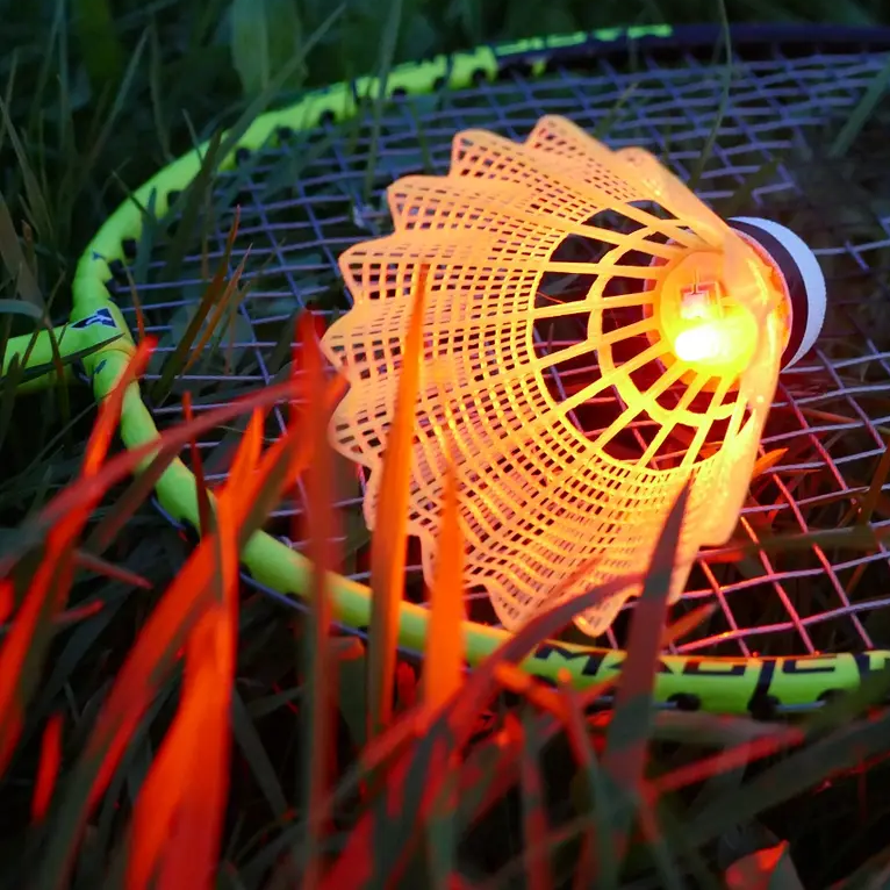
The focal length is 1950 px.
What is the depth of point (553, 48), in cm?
35.7
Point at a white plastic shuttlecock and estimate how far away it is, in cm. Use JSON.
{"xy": [571, 360], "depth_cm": 30.3}
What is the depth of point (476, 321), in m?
0.293
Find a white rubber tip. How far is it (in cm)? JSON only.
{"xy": [794, 280], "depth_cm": 27.3}
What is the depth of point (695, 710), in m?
0.240
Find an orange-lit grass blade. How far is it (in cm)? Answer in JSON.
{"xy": [158, 624], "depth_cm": 22.4}
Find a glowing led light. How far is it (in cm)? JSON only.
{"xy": [719, 343], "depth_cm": 28.0}
